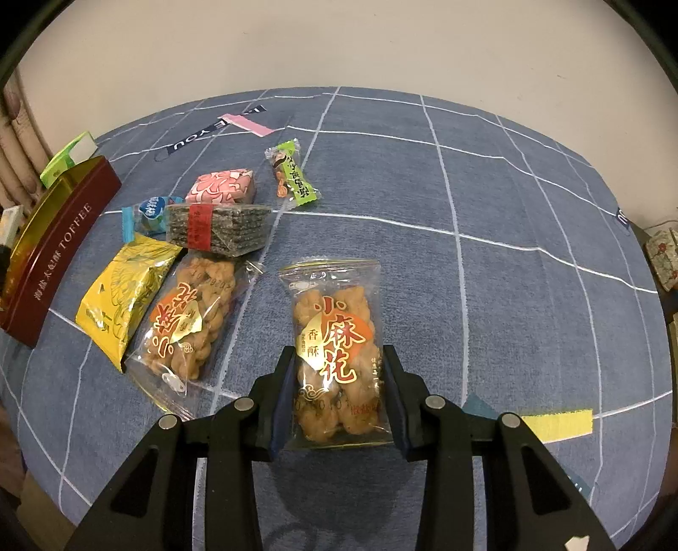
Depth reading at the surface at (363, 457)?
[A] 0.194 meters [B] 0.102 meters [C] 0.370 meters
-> [B] 0.102 meters
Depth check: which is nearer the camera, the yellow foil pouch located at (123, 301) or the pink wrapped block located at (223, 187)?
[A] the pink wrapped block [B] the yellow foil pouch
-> [B] the yellow foil pouch
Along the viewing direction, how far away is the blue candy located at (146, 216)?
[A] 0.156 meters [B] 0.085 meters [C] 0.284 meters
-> [A] 0.156 meters
